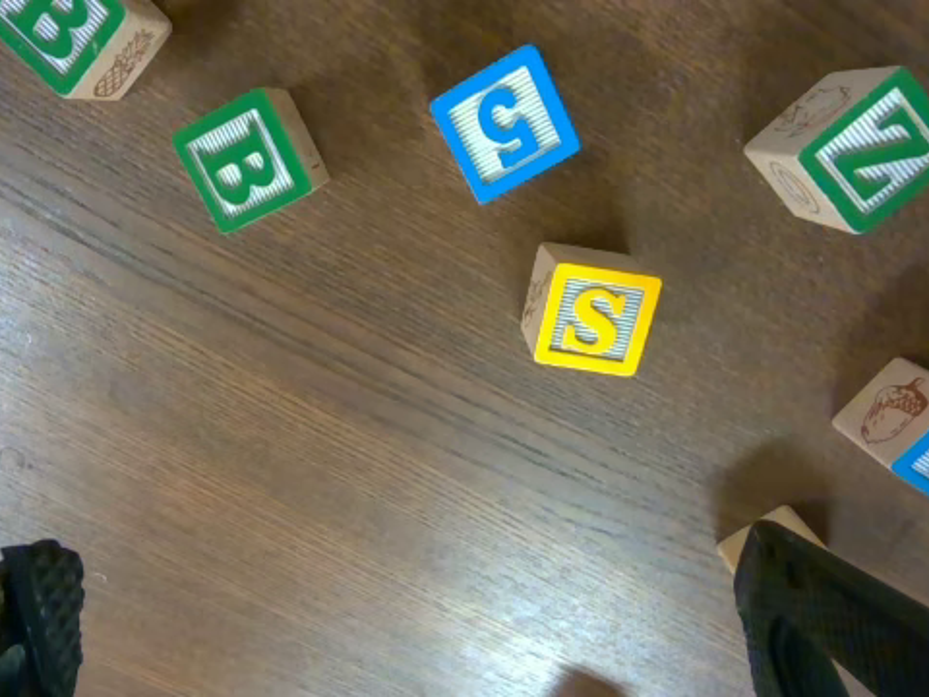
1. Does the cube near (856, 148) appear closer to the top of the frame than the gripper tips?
yes
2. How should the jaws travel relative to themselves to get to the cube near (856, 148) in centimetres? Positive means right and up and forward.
(11.8, 4.9, 9.2)
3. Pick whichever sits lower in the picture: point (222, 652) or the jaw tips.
point (222, 652)
